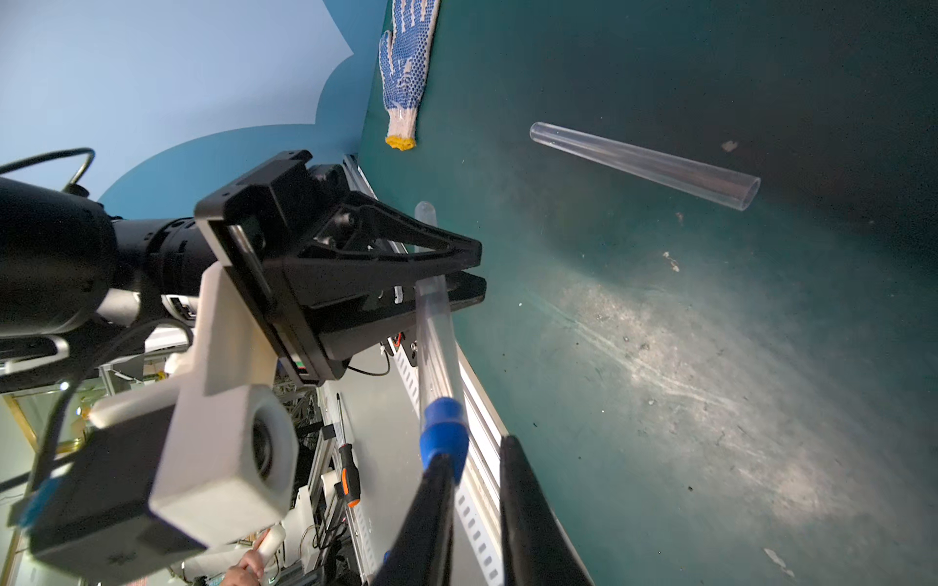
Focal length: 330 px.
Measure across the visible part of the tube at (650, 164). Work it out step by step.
Physical size ≈ 15.3 cm
Endpoints: (530, 130), (754, 195)
Apparent size = √((754 − 530)² + (195 − 130)²) = 233 px
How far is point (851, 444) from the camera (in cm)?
13.6
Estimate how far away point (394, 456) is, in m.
0.49
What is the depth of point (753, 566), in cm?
16.2
